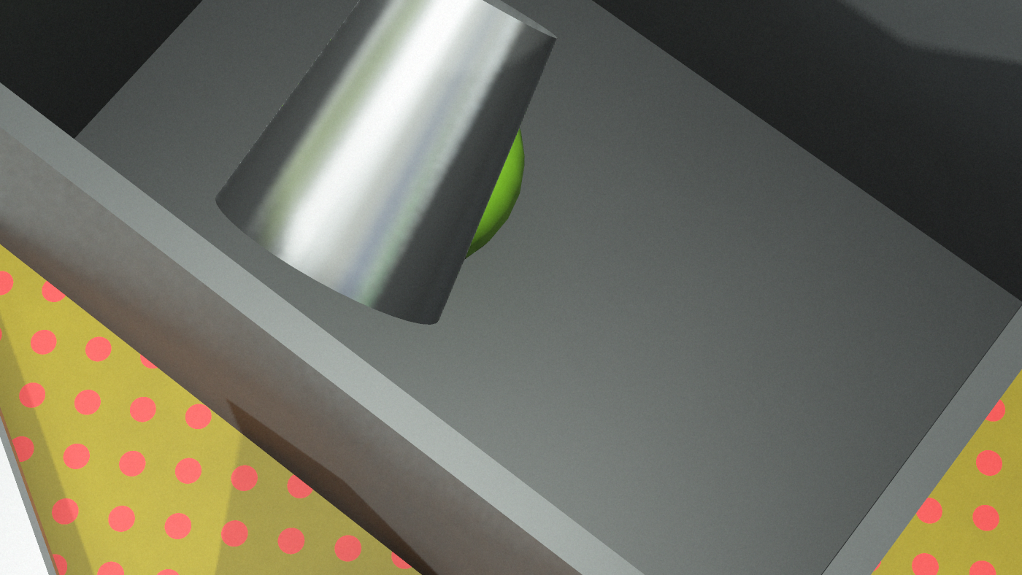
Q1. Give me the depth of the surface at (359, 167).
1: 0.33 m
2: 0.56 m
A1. 2: 0.56 m

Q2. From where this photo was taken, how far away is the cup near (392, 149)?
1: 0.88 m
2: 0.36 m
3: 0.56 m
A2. 3: 0.56 m

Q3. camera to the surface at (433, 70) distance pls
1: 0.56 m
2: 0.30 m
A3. 1: 0.56 m

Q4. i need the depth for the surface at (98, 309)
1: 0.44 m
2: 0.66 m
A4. 2: 0.66 m

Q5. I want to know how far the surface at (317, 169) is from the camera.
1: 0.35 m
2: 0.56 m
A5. 2: 0.56 m

